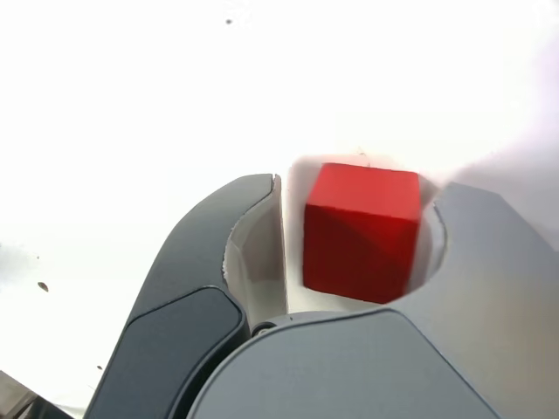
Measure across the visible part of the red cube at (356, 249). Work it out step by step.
True size ~ 5.3 cm
Opposite edges: (348, 297), (370, 168)
Size in pixels = sqrt((370 - 348)**2 + (297 - 168)**2) = 131 px
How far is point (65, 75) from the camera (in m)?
0.17
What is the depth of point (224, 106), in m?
0.15
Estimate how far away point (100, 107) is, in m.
0.17
